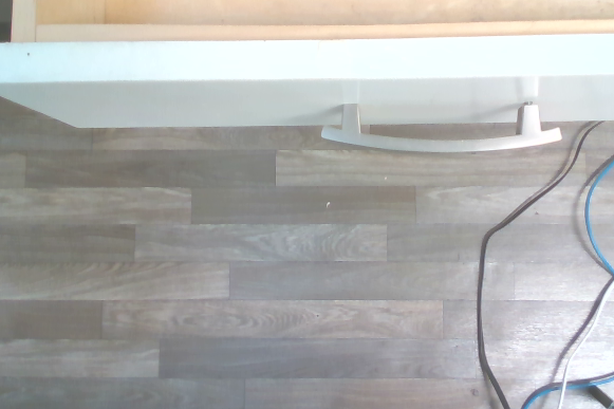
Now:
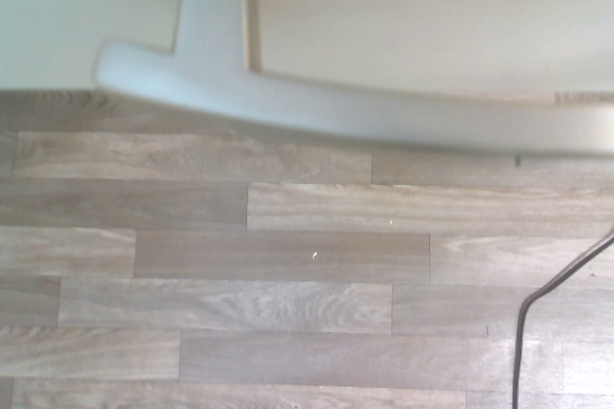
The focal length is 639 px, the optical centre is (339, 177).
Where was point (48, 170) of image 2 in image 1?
[120, 143]
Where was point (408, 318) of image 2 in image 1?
[399, 249]
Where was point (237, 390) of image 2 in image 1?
[273, 305]
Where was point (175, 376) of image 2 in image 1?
[227, 296]
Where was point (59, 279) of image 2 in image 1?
[134, 226]
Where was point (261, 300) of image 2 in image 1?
[289, 239]
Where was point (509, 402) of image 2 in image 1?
[475, 307]
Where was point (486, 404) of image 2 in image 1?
[458, 309]
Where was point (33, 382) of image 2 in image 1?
[118, 303]
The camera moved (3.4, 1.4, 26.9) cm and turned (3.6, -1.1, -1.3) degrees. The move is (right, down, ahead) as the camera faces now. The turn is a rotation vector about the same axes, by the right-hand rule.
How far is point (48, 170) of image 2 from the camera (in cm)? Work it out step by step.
In image 1: (120, 143)
Lens distortion: small
Corrected for the turn = (120, 143) rotated by (-3.6, 1.1, 1.3) degrees = (134, 178)
Parallax in x = 134 - 48 = 86 px
Pixels from centre = 134 - 339 = -205 px
Depth = (focal length * move right - pixels from centre * move ahead) / parallax = (639 * 3.4 - (-205) * 26.9) / 86 = (2172.6 - (-5514.5)) / 86 = 7687.1 / 86 = 89.4 cm
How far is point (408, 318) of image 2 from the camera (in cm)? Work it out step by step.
In image 1: (399, 249)
Lens distortion: small
Corrected for the turn = (399, 249) rotated by (-3.6, 1.1, 1.3) degrees = (410, 292)
Parallax in y = 292 - 318 = -26 px
Pixels from centre = 292 - 177 = 115 px
Depth = (focal length * move down - pixels from centre * move ahead) / parallax = (639 * 1.4 - 115 * 26.9) / (-26) = (894.6 - 3093.5) / (-26) = -2198.9 / (-26) = 84.6 cm
